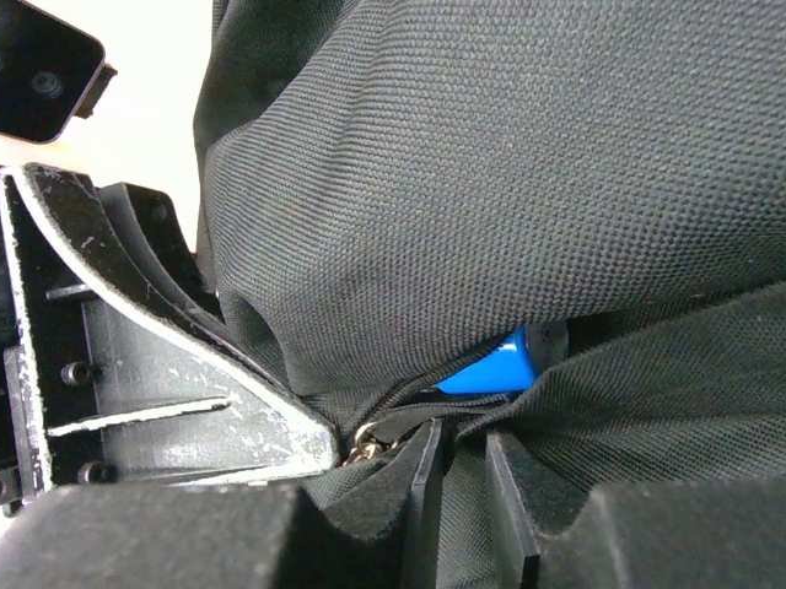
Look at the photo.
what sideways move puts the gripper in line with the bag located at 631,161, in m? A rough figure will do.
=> 0.02 m to the right.
